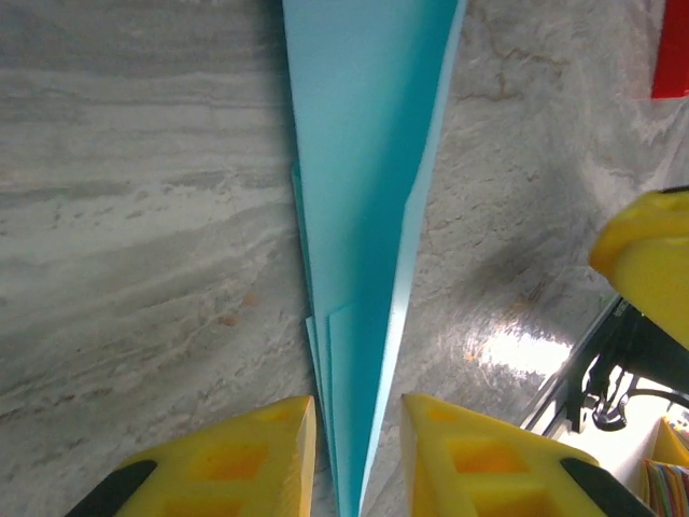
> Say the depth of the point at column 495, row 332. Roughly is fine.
Estimated at 21 cm.
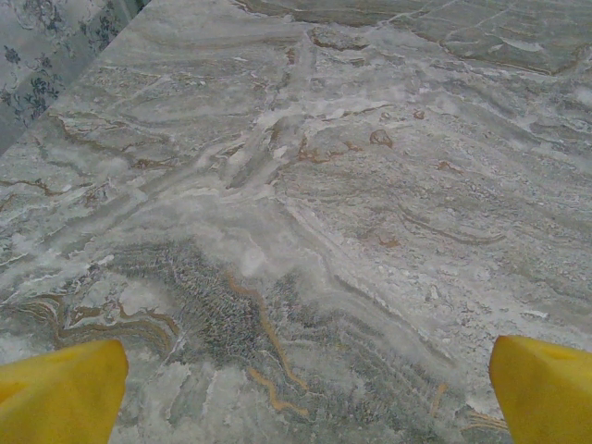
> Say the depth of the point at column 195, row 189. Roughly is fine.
Estimated at 20 cm.
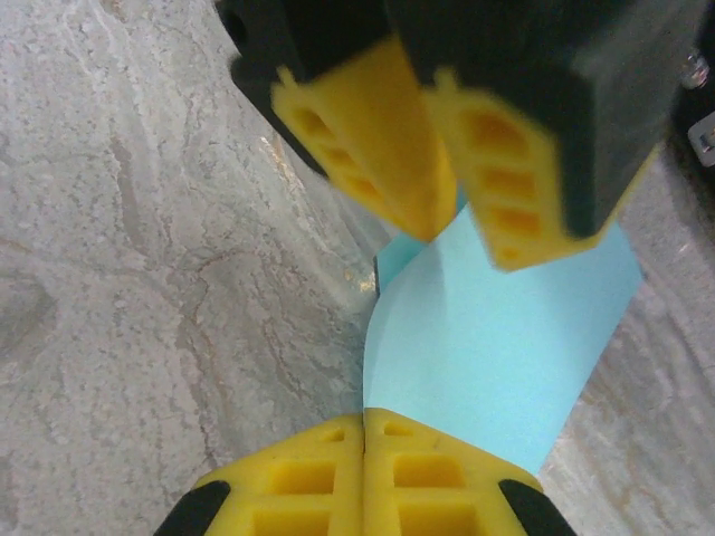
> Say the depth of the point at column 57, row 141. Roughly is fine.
Estimated at 15 cm.
